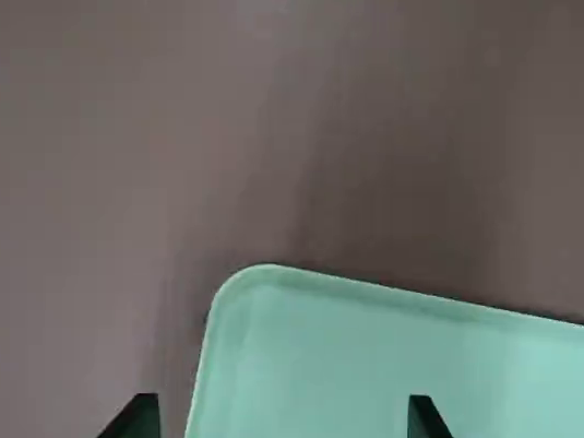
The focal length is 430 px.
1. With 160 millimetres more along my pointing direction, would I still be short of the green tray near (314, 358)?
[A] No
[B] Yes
A
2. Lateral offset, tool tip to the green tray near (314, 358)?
right by 0.010 metres
